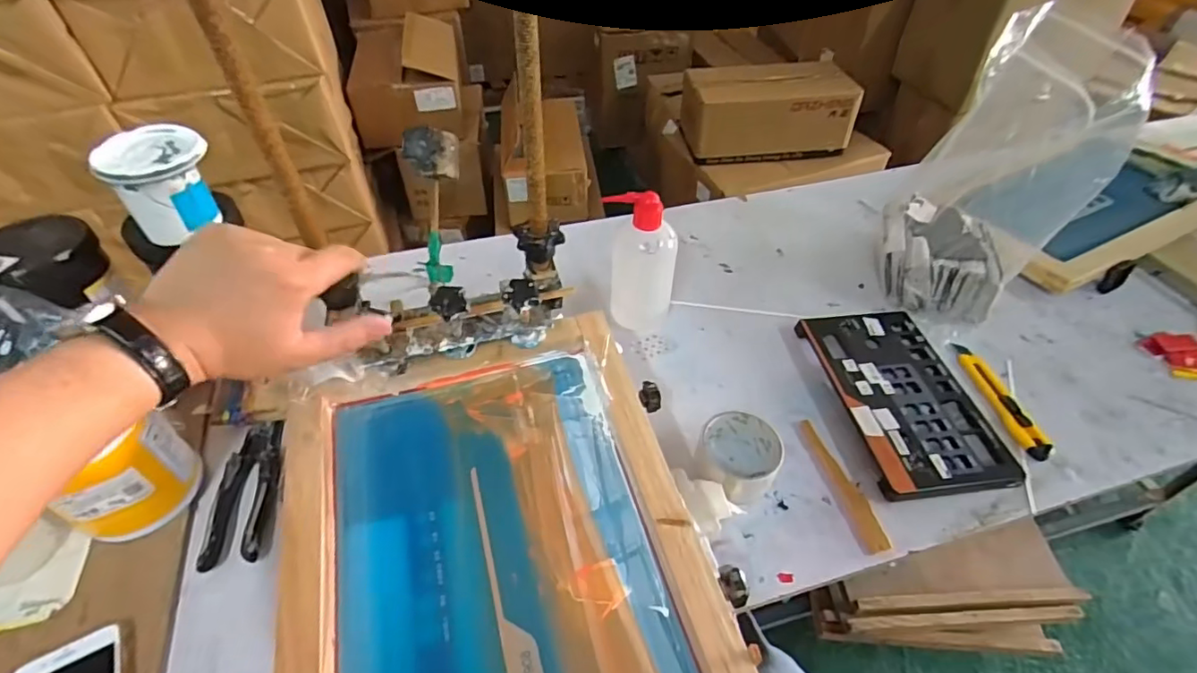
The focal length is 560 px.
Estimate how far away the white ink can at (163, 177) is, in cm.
59.8
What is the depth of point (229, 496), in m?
0.550
